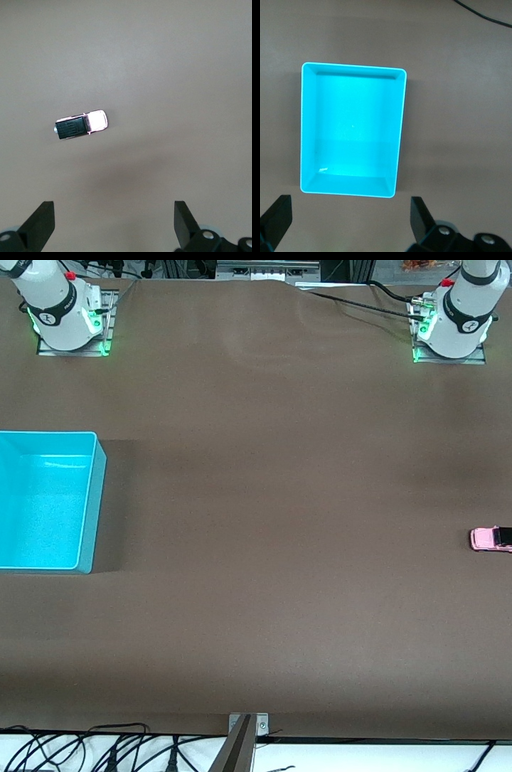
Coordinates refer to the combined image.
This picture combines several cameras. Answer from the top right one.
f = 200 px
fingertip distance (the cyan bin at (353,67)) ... 35.8 cm
